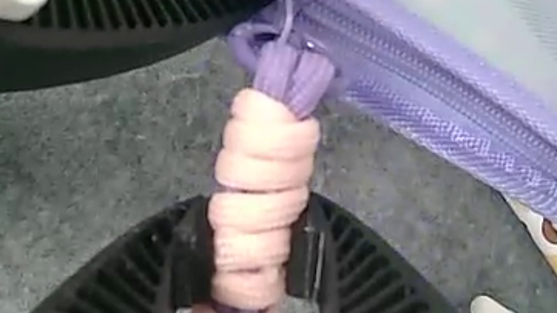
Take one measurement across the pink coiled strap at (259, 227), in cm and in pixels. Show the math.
Actual span ~ 1.5 cm
Opposite edges: (209, 217), (289, 233)
Span in pixels = sqrt((289 - 209)**2 + (233 - 217)**2) = 82 px
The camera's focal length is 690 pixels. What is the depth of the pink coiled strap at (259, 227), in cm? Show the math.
Distance from the camera = focal length * actual span / span in pixels = 690 * 1.5 / 82 = 12.6 cm
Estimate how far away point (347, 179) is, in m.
0.302
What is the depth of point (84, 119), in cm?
28.9
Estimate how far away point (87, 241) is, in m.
0.280
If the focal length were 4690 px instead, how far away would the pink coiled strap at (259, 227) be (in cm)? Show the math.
Distance from the camera = focal length * actual span / span in pixels = 4690 * 1.5 / 82 = 85.8 cm
